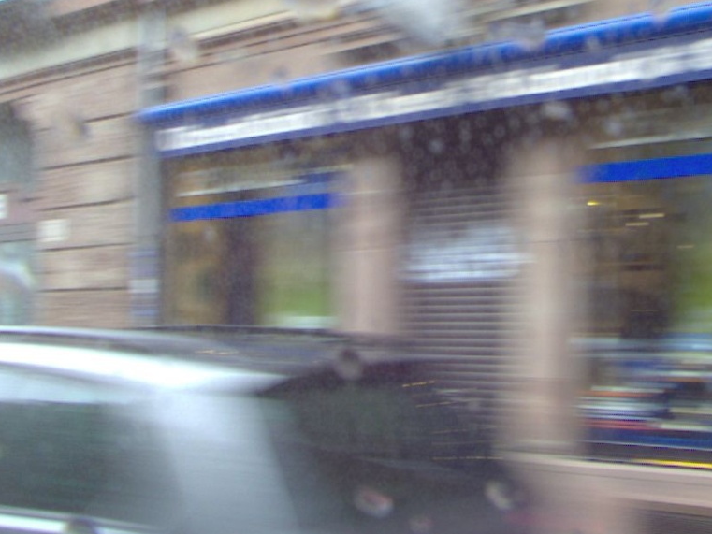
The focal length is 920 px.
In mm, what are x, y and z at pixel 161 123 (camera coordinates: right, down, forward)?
(-1551, -1106, 7689)

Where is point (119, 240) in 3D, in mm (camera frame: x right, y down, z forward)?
(-1949, -201, 7896)

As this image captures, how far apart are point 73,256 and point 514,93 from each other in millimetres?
4380

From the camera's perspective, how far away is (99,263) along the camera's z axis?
26.3ft

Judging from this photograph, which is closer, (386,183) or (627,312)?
(386,183)

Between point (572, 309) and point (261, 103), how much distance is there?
2.85 m

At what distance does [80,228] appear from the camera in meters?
8.20

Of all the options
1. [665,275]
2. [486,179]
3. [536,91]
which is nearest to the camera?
[536,91]

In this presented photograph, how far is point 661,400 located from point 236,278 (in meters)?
4.23

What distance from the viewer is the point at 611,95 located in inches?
209

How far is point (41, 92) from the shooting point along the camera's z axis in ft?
28.6

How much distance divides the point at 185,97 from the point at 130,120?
52cm

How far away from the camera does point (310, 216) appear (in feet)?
25.3

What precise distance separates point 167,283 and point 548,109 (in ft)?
11.6

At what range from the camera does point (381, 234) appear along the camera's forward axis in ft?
21.1

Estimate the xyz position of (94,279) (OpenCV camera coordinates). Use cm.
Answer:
(-220, 10, 804)

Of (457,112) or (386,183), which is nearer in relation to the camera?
(457,112)

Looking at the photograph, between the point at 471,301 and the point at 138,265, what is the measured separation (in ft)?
9.95

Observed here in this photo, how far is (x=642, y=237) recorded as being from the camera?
1080cm

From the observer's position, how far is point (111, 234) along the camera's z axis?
7961 millimetres

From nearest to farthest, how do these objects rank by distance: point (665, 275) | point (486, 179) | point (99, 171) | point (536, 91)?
point (536, 91) < point (486, 179) < point (99, 171) < point (665, 275)

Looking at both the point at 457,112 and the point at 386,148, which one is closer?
the point at 457,112

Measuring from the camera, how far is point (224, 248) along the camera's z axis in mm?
8603
